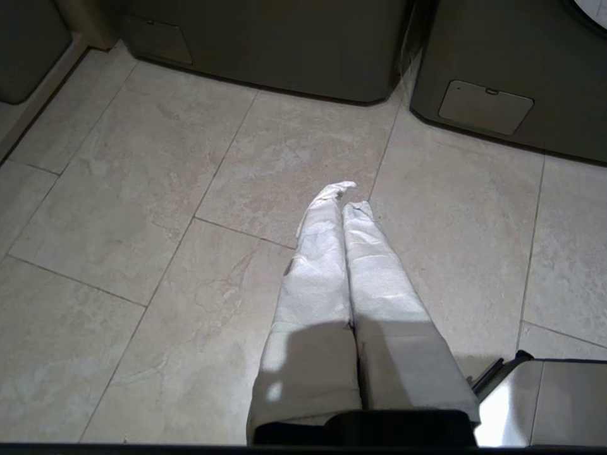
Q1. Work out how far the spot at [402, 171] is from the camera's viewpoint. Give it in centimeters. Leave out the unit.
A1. 87.3

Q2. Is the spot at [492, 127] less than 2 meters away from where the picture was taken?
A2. Yes.

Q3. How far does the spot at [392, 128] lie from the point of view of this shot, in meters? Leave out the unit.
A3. 0.913

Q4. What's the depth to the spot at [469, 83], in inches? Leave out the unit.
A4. 30.7

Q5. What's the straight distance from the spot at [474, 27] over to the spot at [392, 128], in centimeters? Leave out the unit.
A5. 27.0

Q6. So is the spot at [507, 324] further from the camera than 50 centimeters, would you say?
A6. Yes.

